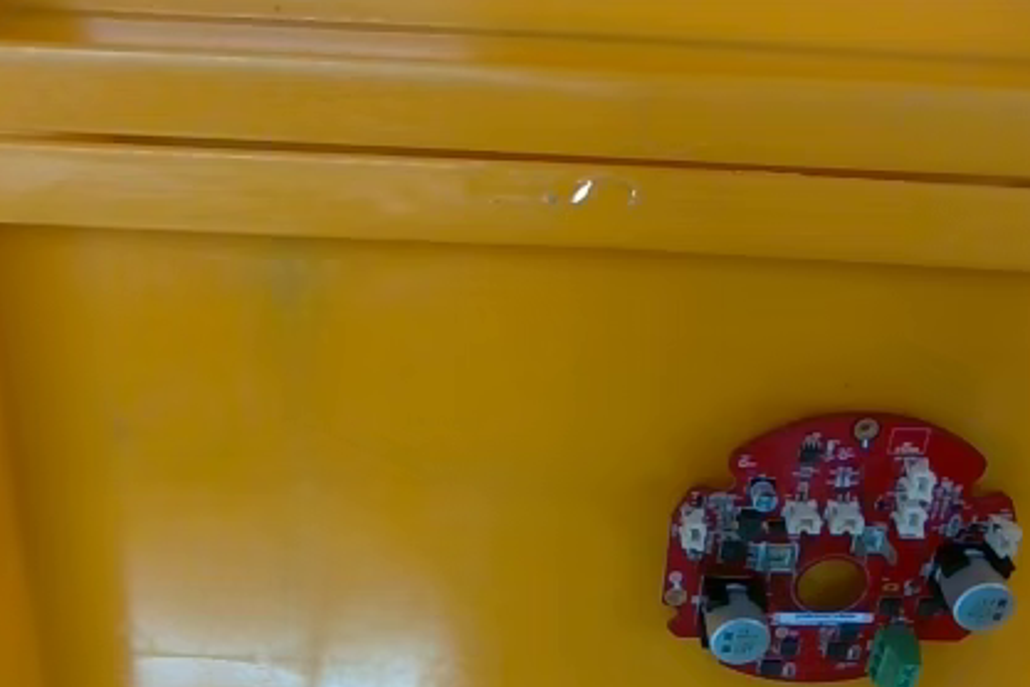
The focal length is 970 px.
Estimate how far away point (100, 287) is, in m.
0.244
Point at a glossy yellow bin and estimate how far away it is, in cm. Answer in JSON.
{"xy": [364, 174], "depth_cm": 17.2}
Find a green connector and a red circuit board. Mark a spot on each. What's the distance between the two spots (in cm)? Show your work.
Green connector: at (895, 661), depth ≈ 26.5 cm
Red circuit board: at (863, 480), depth ≈ 24.8 cm
Offset across the image ≈ 5.3 cm
Depth offset = 26.5 − 24.8 = 1.7 cm
Distance = √(offset across the image² + depth offset²) = √(5.3² + 1.7²) = 5.6 cm
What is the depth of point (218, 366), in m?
0.251
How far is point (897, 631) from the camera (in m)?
0.271
